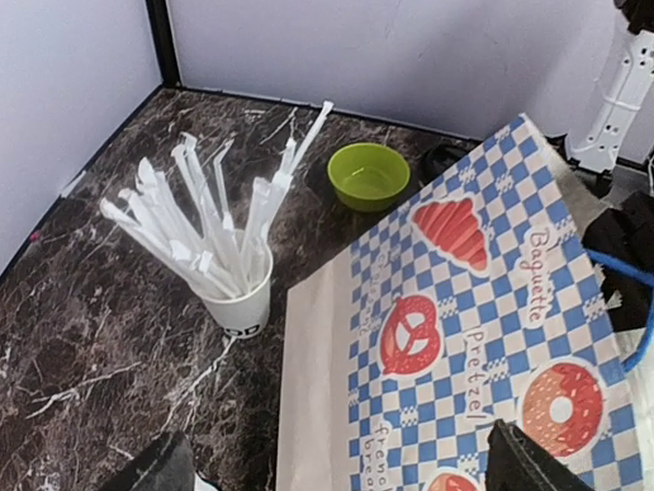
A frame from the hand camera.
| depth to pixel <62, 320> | 49.4 cm |
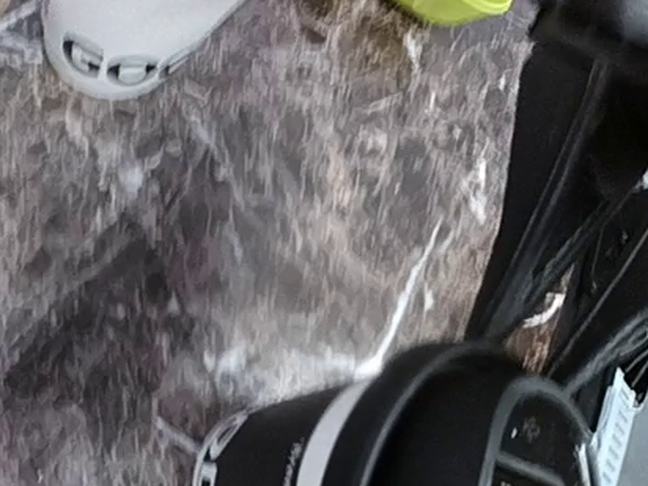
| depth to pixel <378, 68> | 30.2 cm |
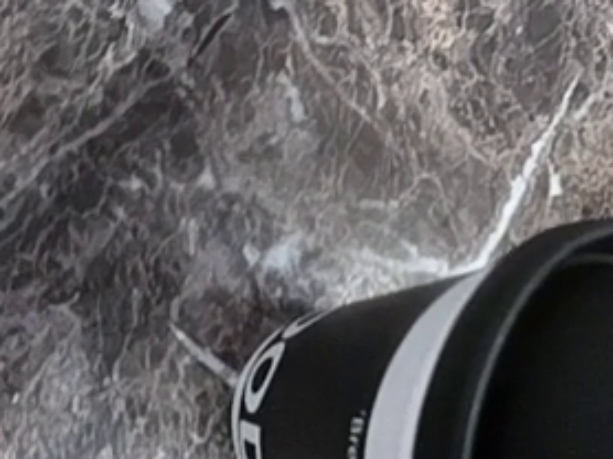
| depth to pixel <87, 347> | 19.3 cm |
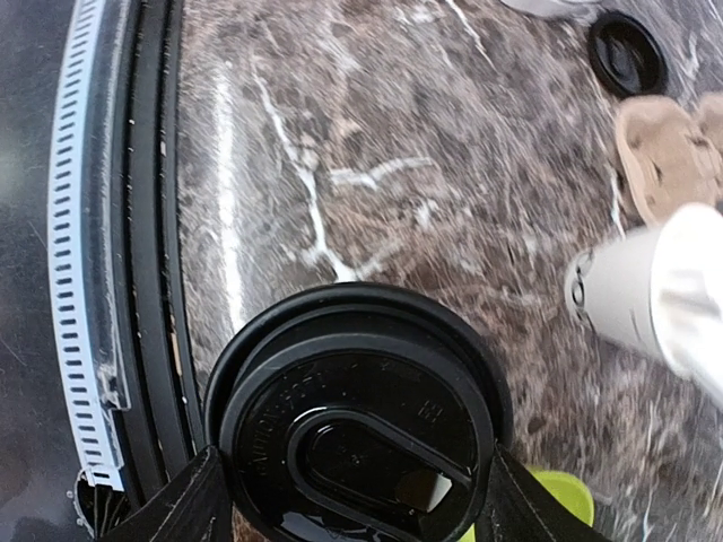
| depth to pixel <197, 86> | 25.5 cm |
